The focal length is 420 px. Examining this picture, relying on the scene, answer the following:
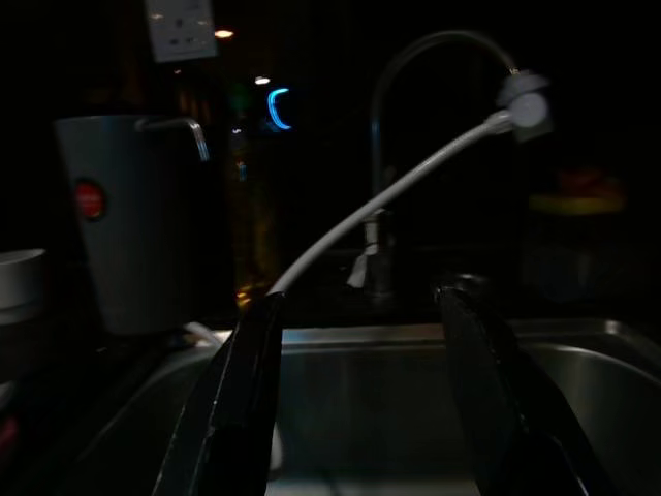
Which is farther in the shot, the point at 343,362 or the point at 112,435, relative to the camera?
the point at 343,362

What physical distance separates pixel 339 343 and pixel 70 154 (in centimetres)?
35.9

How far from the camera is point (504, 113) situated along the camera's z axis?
14.76 inches

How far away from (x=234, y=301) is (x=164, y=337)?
0.096m

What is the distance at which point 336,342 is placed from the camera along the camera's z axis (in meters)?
0.489

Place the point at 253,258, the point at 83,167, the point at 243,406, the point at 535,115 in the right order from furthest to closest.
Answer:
the point at 253,258
the point at 83,167
the point at 535,115
the point at 243,406

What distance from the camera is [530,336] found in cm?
47.8

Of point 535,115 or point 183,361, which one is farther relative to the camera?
point 183,361

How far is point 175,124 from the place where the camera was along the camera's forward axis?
0.393 meters

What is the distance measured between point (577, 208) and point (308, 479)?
0.452 metres

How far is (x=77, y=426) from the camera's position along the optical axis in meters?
0.349

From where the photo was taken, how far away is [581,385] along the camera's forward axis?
17.41 inches

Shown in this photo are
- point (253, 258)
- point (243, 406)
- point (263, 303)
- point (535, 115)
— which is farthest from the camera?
point (253, 258)

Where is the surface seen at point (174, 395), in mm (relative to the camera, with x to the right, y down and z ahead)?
(-173, 173, 453)

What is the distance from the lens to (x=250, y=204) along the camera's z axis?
0.497 meters

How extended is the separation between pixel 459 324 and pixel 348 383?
1.377 ft

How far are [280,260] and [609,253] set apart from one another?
0.396 metres

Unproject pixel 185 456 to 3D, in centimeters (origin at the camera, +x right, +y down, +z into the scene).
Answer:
(-2.2, 3.3, 6.1)

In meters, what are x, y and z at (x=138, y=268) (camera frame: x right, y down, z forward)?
(-0.215, 0.034, 0.461)

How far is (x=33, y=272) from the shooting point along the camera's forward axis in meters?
0.542

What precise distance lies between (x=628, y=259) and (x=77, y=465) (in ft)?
1.937

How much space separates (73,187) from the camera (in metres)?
0.446

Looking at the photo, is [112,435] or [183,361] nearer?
[112,435]
